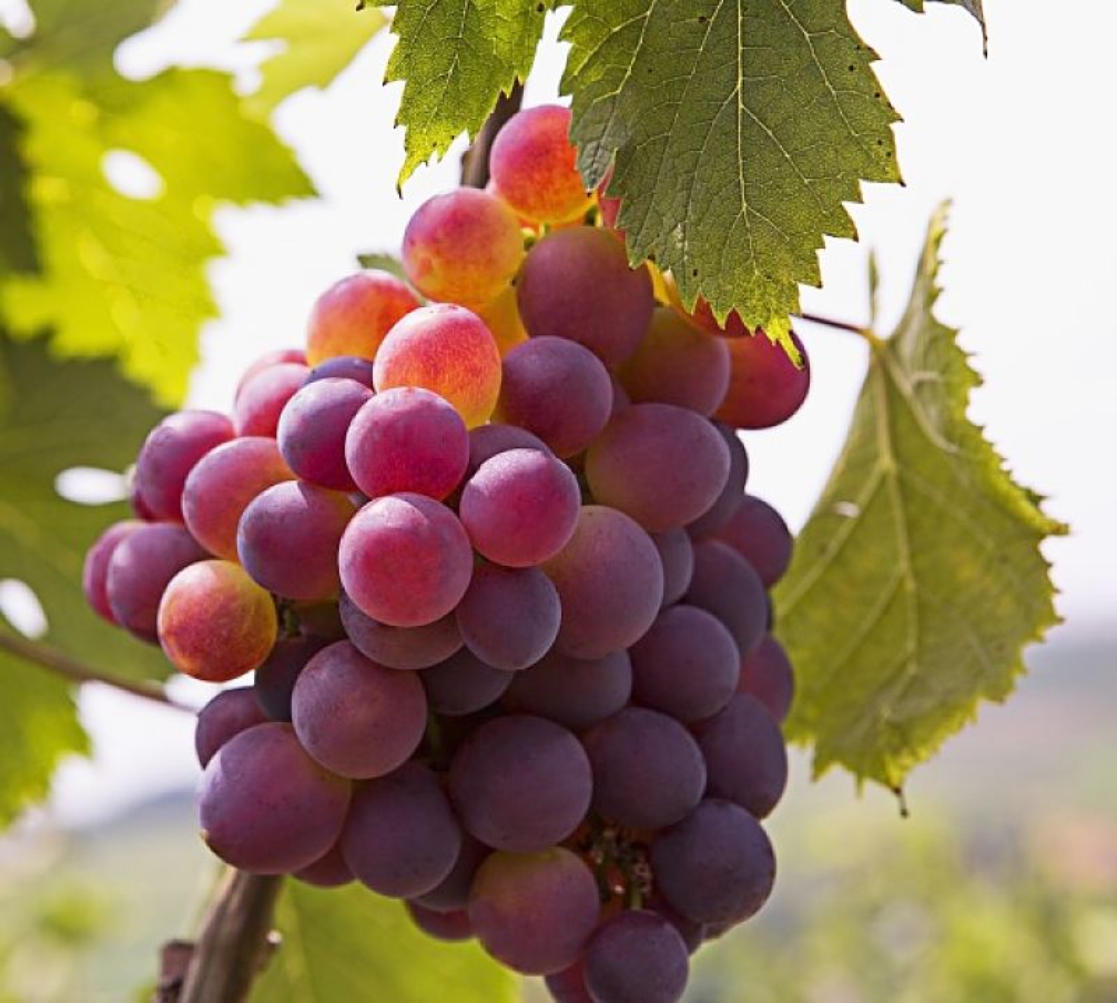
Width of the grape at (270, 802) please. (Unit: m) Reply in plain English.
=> The width across the grape at (270, 802) works out to 0.021 m.
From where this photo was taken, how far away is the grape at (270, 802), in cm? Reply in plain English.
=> Along the camera's viewing axis, the grape at (270, 802) is 30.4 cm out.
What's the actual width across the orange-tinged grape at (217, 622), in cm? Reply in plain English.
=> A gripper closing on the orange-tinged grape at (217, 622) needs an opening of about 1.8 cm.
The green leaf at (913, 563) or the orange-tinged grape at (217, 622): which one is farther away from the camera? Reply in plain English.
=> Of the green leaf at (913, 563) and the orange-tinged grape at (217, 622), the one farther from the camera is the green leaf.
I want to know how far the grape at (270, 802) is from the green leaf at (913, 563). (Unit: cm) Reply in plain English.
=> A straight line from the grape at (270, 802) to the green leaf at (913, 563) would be 15.6 cm long.
